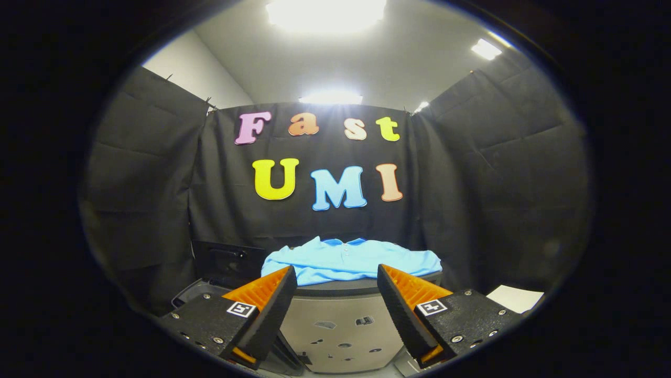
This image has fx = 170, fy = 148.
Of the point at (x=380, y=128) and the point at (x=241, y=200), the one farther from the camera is the point at (x=380, y=128).
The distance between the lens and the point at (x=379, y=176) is 1.133 m.
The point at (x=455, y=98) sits 0.779 m from the camera.
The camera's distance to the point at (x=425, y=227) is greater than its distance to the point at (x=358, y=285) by 0.700 m.
